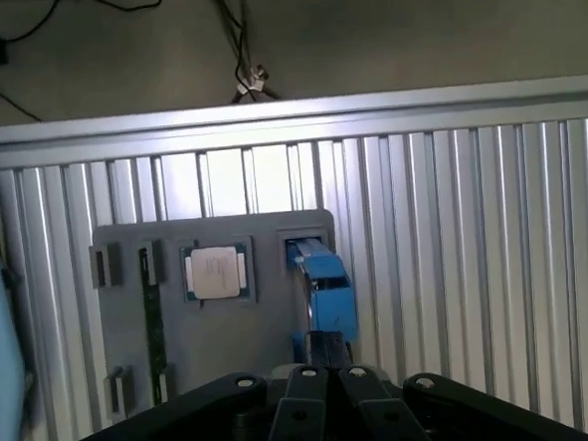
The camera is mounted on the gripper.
Could you figure out which of pixel (230, 12) and the small silver chip at pixel (217, 273) is farther away?
=> pixel (230, 12)
I want to know how far pixel (25, 334) is from the camera. [cm] Digits only.
=> 33.9
How far does the small silver chip at pixel (217, 273) sit from pixel (25, 334), in cm? Digits only.
=> 18.4
Pixel (417, 145) — depth, in cm? Digits only.
=> 34.1
Length of the straight line joining pixel (114, 321) and pixel (417, 145), in cm? Digits only.
=> 30.2
How far back from the lens is pixel (76, 136), in cm? Digits only.
=> 33.4
What's the length of the vector from pixel (178, 330) to pixel (230, 12), in cm? Digits only.
=> 106.9
Looking at this photo, what's the depth of pixel (178, 330), in cm? Digits only.
=> 33.4
